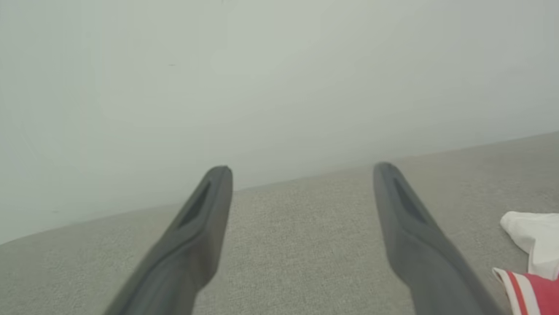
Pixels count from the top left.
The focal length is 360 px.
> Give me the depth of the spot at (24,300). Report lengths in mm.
363
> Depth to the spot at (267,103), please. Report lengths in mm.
643
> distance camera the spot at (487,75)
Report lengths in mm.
664
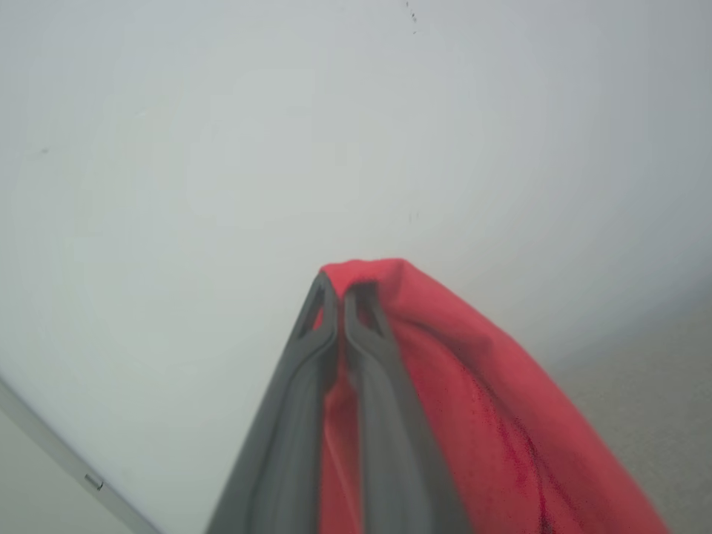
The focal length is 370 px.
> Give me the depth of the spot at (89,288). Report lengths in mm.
526
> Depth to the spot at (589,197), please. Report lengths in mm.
536
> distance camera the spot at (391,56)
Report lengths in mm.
456
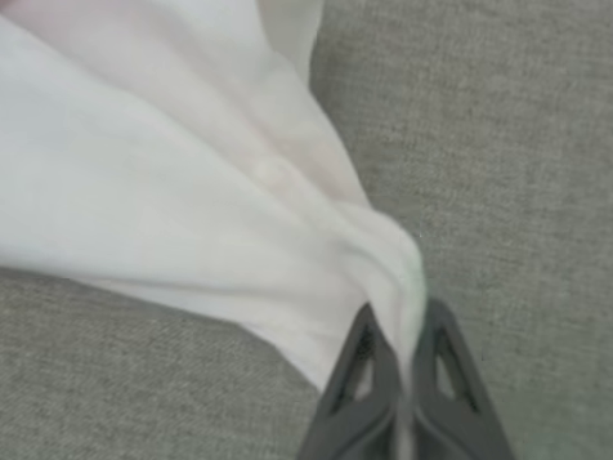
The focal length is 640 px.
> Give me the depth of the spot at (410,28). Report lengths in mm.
168
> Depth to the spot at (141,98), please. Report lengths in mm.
142
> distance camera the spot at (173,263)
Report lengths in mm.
136
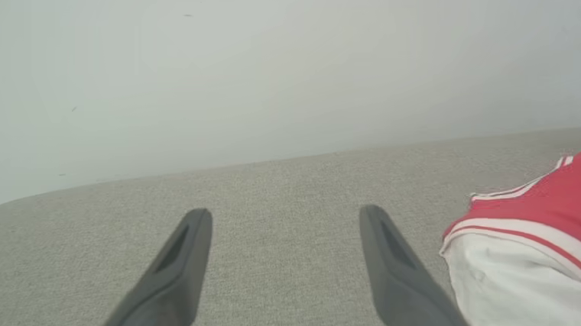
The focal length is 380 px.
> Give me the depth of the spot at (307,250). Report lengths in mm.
293
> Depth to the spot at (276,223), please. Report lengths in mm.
332
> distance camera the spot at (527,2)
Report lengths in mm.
580
